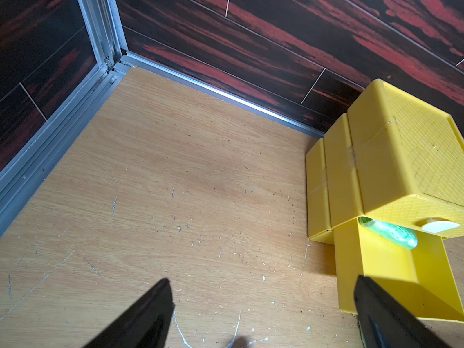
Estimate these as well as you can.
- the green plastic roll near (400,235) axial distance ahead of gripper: 0.198 m
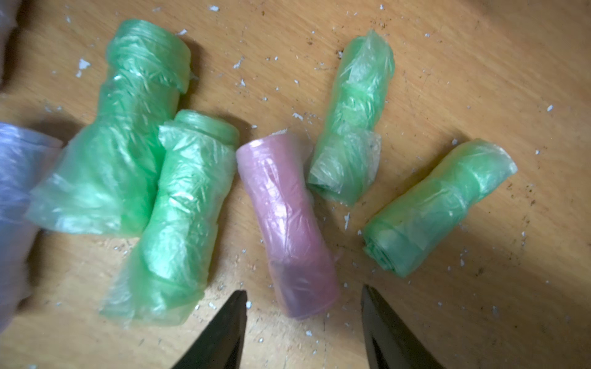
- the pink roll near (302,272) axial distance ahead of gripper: 0.021 m
